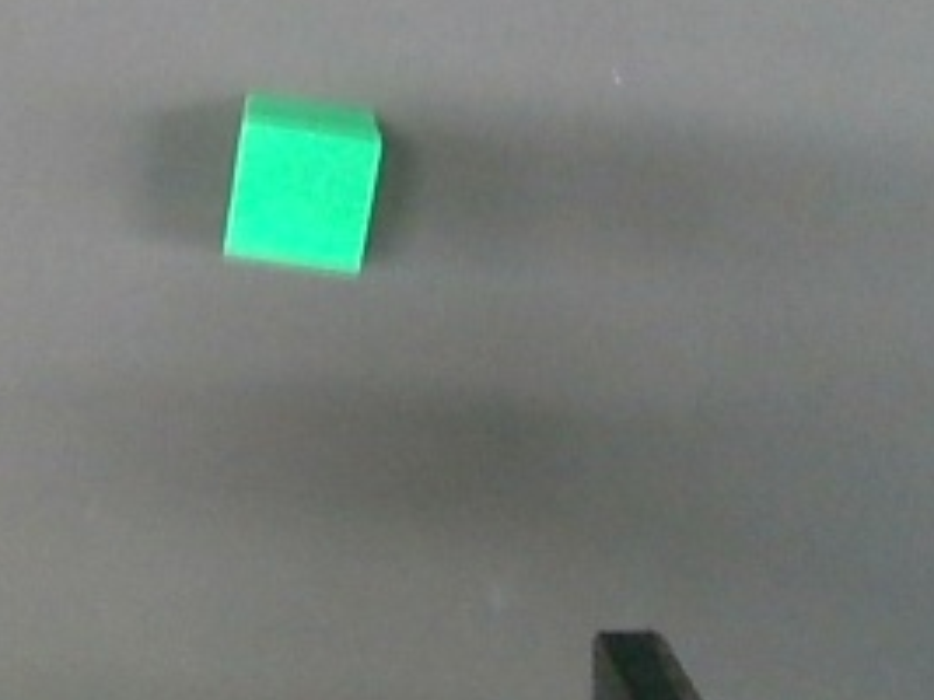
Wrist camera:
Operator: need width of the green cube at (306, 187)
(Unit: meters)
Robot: 0.04 meters
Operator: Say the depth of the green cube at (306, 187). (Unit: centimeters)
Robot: 34 centimeters
